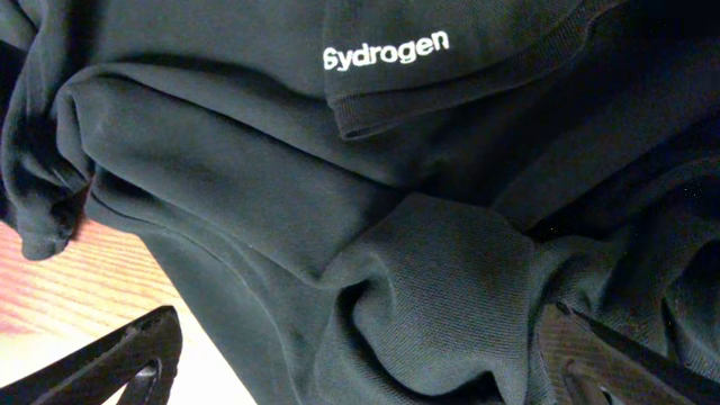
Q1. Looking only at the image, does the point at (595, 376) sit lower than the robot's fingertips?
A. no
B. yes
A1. B. yes

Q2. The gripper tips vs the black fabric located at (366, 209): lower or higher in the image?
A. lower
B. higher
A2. A. lower

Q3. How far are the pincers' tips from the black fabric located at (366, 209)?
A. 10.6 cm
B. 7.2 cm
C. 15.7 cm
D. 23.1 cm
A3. B. 7.2 cm

